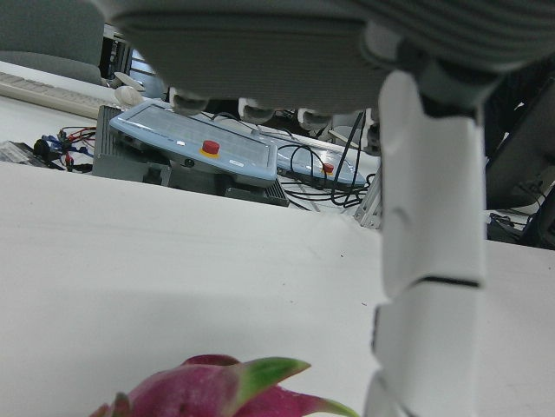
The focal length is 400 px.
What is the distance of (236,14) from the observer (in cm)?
7.6

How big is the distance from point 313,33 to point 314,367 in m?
0.351

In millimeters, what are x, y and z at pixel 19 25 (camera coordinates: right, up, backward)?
(-954, 665, -1467)

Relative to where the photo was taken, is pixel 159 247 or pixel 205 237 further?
pixel 205 237

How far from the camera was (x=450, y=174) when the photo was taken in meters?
0.067

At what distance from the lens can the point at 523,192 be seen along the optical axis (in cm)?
105.6

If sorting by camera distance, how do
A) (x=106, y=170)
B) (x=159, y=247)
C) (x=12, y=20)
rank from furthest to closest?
(x=12, y=20), (x=106, y=170), (x=159, y=247)

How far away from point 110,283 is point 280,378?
0.779ft

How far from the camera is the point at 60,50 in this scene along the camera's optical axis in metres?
1.588

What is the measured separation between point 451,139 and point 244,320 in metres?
0.359

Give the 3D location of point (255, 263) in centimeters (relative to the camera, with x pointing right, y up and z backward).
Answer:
(-2.8, -6.9, -48.6)

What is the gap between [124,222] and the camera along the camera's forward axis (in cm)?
46.6

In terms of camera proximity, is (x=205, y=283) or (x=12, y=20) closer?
(x=205, y=283)

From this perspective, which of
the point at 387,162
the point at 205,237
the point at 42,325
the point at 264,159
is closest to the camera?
the point at 387,162

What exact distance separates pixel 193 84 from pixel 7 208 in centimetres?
41.7

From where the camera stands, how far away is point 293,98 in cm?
9.8

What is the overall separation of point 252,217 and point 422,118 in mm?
520

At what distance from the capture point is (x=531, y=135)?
2.819 feet

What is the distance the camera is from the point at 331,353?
40.1 cm

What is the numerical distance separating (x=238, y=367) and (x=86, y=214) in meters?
0.325

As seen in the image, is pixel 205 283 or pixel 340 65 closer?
pixel 340 65

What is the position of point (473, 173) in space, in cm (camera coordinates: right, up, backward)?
(3.3, 0.6, -6.7)

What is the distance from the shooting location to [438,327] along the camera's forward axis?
0.065m
